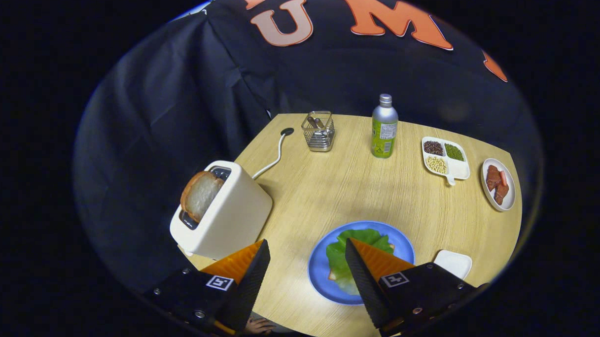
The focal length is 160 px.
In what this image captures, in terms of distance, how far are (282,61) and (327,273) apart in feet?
3.090

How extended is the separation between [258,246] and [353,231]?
223 millimetres

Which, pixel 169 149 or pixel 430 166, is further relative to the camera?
pixel 169 149

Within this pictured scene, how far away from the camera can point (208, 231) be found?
224 millimetres

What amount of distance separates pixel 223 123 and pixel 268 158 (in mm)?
538

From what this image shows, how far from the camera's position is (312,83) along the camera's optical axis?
0.683 metres

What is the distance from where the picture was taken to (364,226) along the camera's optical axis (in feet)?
0.919

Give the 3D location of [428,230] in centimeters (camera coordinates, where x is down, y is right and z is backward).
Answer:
(14.9, 27.3, -23.7)

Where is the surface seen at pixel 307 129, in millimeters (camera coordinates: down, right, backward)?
(-124, 20, -438)

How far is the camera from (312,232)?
327 mm

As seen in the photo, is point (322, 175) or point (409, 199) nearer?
point (409, 199)

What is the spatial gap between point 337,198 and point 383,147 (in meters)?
0.190

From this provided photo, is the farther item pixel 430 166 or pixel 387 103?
pixel 430 166

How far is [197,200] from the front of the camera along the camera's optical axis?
0.762 ft

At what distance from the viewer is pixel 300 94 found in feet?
2.637

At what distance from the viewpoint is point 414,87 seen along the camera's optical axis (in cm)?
40.1

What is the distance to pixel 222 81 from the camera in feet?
2.355

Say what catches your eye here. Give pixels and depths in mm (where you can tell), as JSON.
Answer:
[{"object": "blue plate", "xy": [322, 268], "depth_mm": 247}, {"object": "cream toaster", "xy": [233, 214], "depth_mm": 276}, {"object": "small white tray", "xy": [454, 262]}, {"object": "wire basket", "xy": [319, 131]}, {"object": "dark plug", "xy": [287, 132], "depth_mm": 634}, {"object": "white cord", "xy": [276, 161]}]
